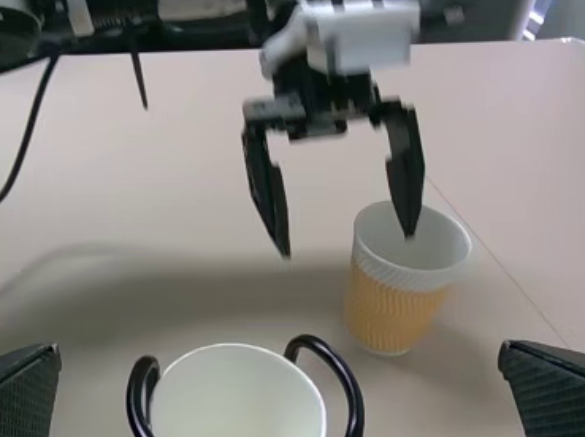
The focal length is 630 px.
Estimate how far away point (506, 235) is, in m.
0.52
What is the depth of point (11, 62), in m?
0.36
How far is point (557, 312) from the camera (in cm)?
45.7
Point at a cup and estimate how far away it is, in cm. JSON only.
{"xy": [401, 277], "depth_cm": 36.8}
